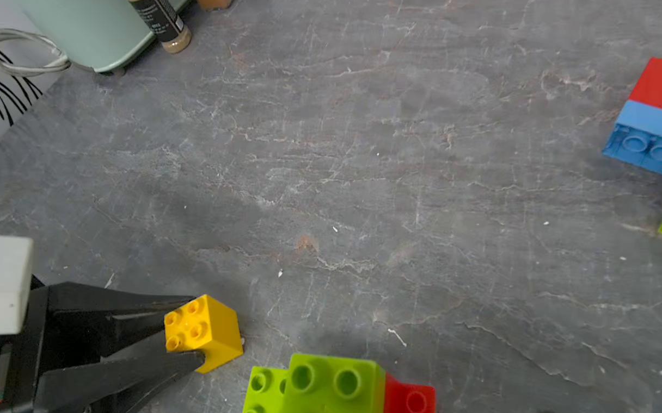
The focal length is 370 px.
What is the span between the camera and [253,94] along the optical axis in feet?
1.302

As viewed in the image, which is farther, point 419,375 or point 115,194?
point 115,194

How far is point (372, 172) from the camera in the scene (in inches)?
11.84

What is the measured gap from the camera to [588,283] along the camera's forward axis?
0.210m

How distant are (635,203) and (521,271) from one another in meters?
0.086

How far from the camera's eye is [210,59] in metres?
0.452

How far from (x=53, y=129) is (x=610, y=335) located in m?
0.600

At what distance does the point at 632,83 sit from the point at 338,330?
28.0cm

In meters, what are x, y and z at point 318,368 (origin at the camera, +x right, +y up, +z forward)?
(-0.004, -0.052, 0.125)

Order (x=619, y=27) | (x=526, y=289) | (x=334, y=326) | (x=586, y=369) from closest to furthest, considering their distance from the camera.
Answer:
(x=586, y=369) < (x=526, y=289) < (x=334, y=326) < (x=619, y=27)

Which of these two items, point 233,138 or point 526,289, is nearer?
point 526,289

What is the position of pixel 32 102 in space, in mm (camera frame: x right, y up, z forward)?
(-438, 141, 585)

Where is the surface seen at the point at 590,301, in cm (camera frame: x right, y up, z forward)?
(15.7, -5.3, 20.6)

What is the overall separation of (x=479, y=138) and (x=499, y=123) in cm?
2.0

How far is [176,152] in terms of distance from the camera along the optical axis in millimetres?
391

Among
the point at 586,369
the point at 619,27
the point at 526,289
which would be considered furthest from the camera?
the point at 619,27

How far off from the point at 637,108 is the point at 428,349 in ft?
0.641

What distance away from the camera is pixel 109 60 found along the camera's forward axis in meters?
0.471

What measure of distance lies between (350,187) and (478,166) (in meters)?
0.101

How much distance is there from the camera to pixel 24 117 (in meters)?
0.522

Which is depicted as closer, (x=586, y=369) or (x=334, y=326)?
(x=586, y=369)

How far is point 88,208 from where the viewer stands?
0.392m

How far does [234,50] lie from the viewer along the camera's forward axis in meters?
0.447
